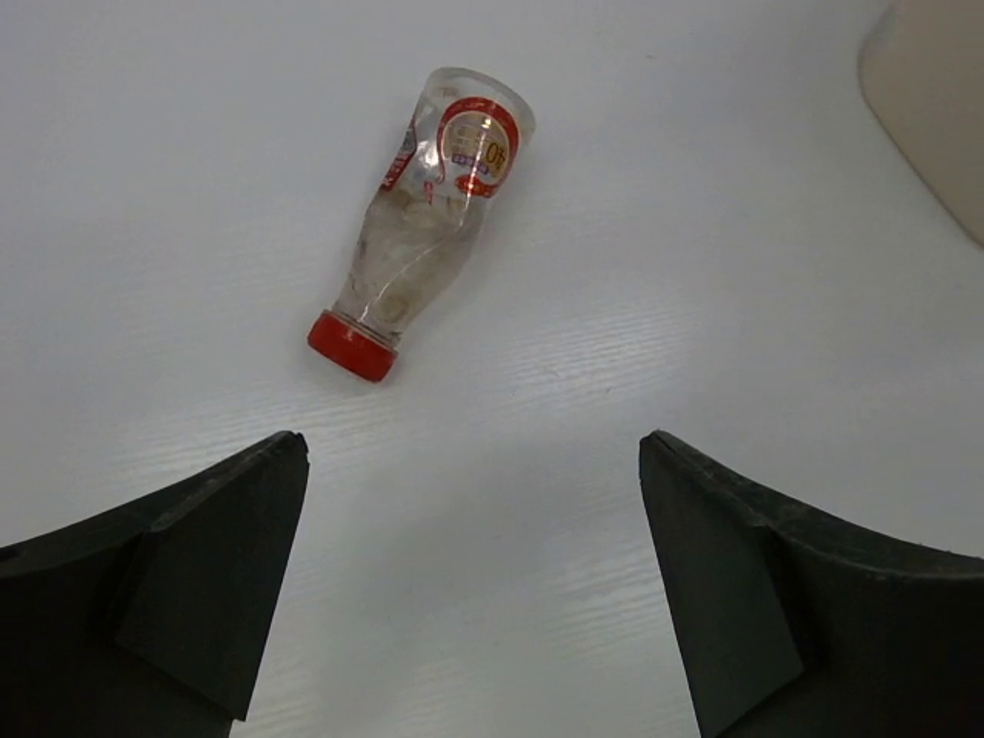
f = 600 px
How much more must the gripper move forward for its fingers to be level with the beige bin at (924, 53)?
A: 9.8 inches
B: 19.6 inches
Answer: A
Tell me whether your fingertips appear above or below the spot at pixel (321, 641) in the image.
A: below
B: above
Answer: B
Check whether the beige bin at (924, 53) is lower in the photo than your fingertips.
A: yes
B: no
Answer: B
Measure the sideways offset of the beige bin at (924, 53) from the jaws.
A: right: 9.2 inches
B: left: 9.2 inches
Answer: A
